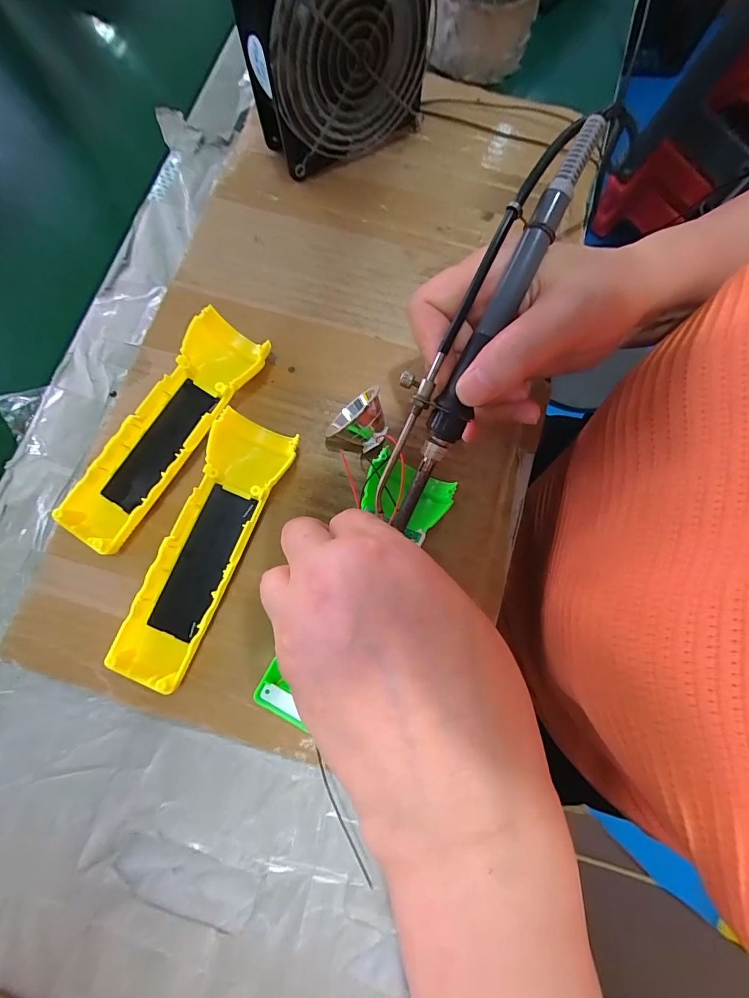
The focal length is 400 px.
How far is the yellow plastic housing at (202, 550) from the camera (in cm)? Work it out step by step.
Edges: (258, 425), (138, 685)
Physical size ≈ 17.3 cm
Size in the image = √((258 - 138)² + (685 - 425)²) = 286 px
Distance = focal length × physical size / size in the image = 400 × 17.3 / 286 = 24.2 cm
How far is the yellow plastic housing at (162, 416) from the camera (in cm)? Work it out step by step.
Edges: (235, 329), (82, 543)
Physical size ≈ 17.0 cm
Size in the image = √((235 - 82)² + (543 - 329)²) = 263 px
Distance = focal length × physical size / size in the image = 400 × 17.0 / 263 = 25.9 cm
